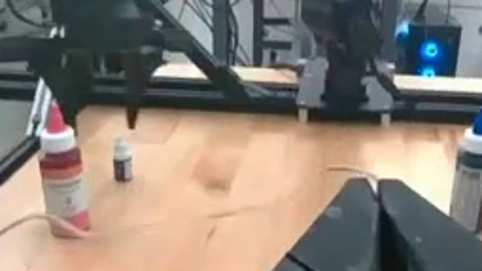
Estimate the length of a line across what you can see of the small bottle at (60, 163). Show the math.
Actual size ~ 10.5 cm
Endpoints: (52, 105), (69, 225)
Apparent size = sqrt((69 - 52)**2 + (225 - 105)**2) = 121 px
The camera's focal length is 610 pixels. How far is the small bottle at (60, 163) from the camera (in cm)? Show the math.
Distance from the camera = focal length * actual size / apparent size = 610 * 10.5 / 121 = 52.9 cm
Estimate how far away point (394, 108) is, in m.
0.80
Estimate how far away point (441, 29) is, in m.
2.90
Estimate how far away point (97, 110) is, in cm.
80.8
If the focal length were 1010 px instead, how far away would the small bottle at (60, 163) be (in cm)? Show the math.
Distance from the camera = focal length * actual size / apparent size = 1010 * 10.5 / 121 = 87.6 cm
